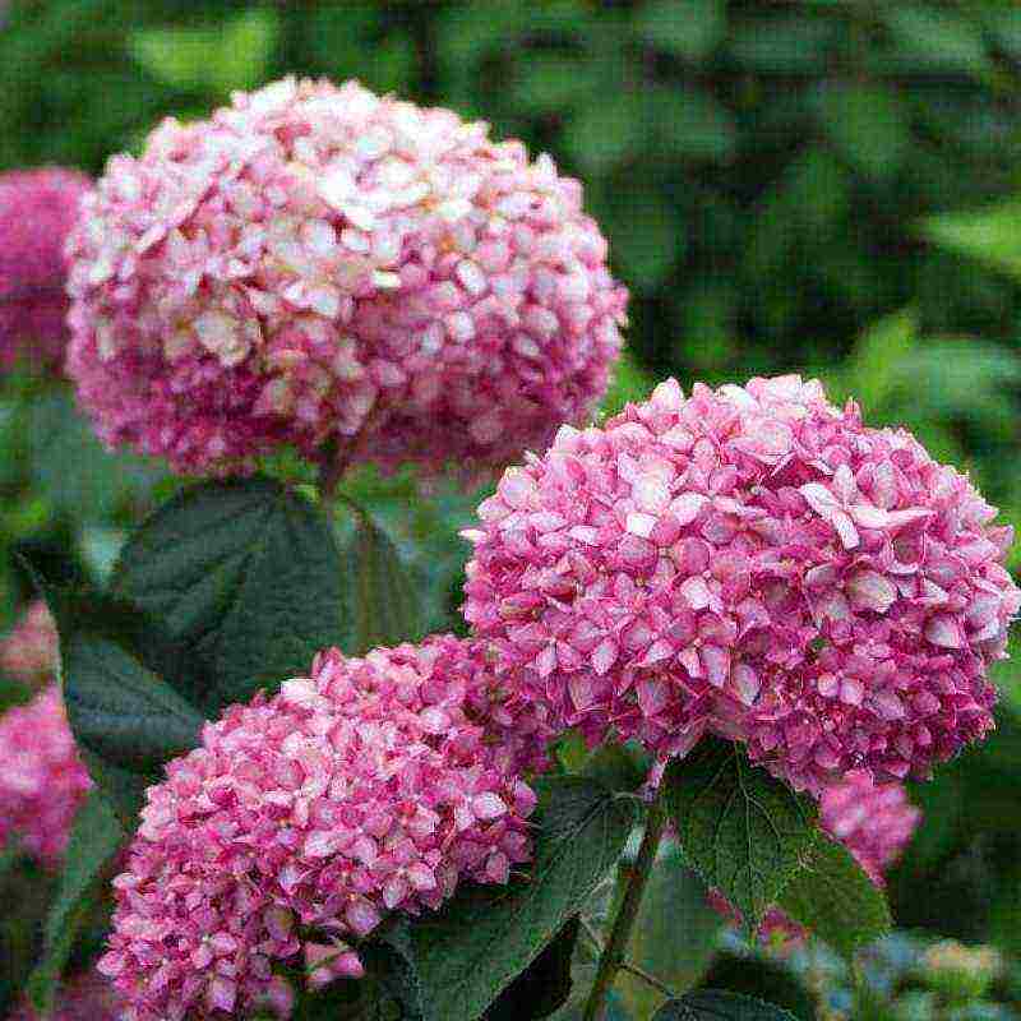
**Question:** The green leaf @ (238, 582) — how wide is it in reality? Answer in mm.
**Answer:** Looks like 58 mm.

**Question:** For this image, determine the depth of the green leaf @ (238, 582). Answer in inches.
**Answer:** Estimated at 33.4 in.

